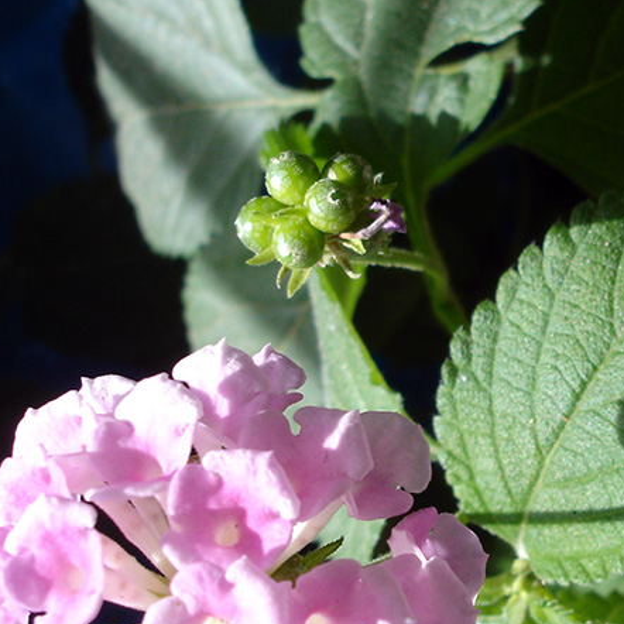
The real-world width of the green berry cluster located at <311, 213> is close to twelve millimetres.
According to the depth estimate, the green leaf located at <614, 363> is one hundred twenty-eight millimetres from the camera.
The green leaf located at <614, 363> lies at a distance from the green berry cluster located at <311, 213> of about twenty-seven millimetres.
